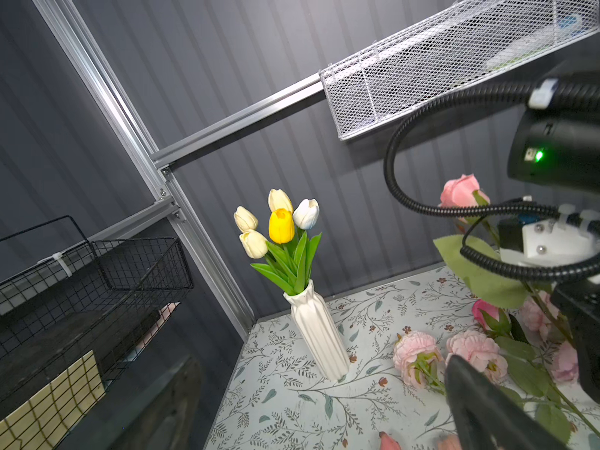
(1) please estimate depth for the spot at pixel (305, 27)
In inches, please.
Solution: I'd say 18.8 inches.
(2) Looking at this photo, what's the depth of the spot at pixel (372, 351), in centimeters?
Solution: It's 46.8 centimeters away.
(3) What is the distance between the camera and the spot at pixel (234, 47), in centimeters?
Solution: 50.9 centimeters, roughly.
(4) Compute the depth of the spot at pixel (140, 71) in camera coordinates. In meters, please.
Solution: That's 0.554 meters.
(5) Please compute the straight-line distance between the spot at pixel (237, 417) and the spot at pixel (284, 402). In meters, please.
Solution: 0.095 meters
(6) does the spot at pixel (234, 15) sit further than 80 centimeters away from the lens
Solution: Nope.
